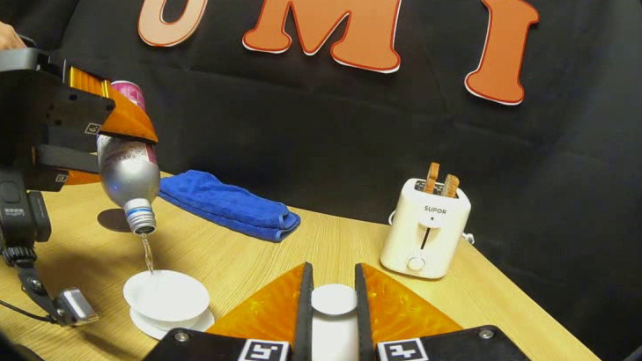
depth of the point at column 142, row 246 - 388 mm.
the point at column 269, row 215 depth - 580 mm.
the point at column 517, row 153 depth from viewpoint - 521 mm.
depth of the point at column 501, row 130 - 517 mm.
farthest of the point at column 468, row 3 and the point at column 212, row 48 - The point at column 212, row 48.
